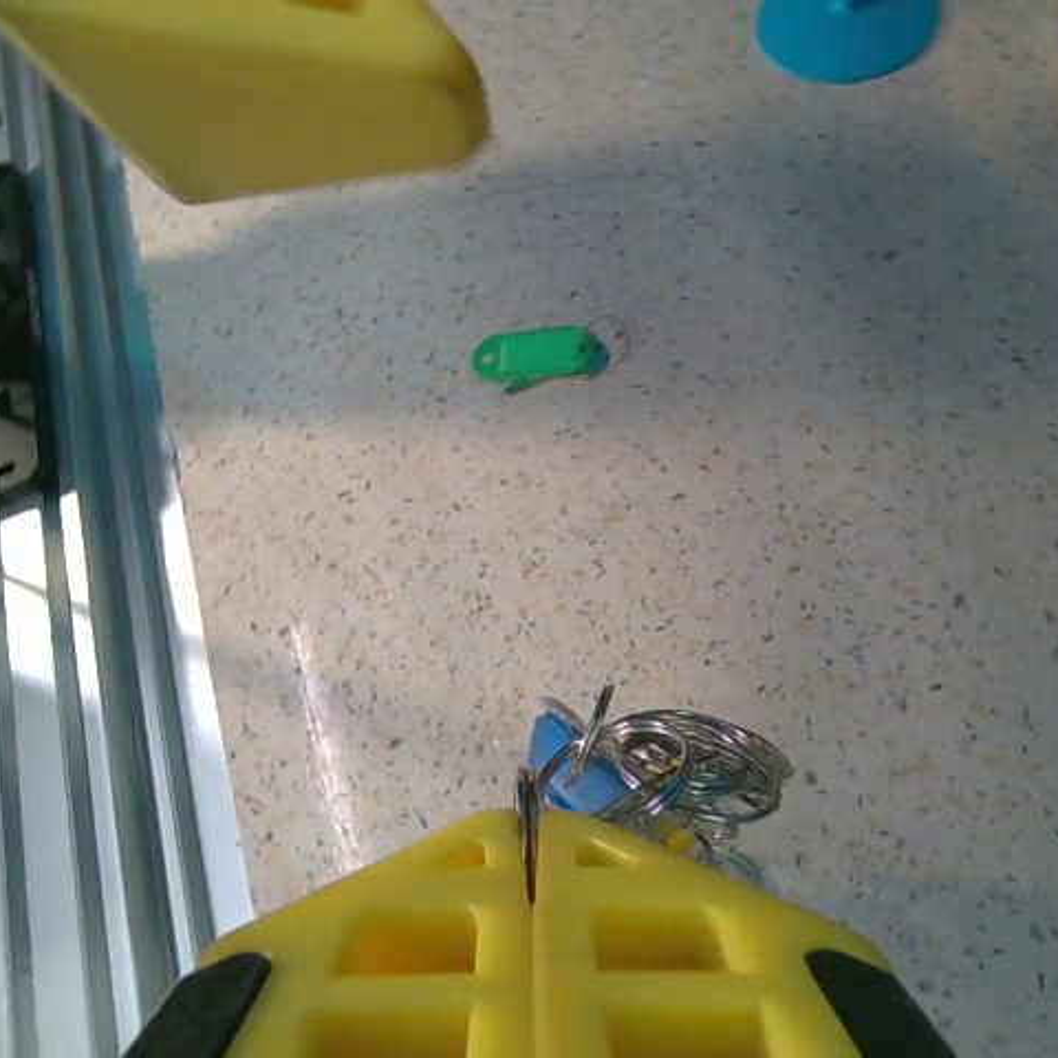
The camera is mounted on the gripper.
what depth is the speckled bench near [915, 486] at
Options: 0.290 m | 0.532 m
0.290 m
real length of the green plastic-headed key?
Options: 0.179 m | 0.096 m | 0.052 m
0.052 m
